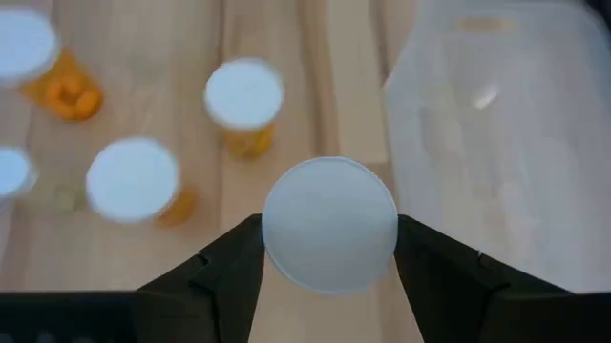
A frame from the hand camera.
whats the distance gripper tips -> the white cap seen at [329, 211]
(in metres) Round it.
0.01
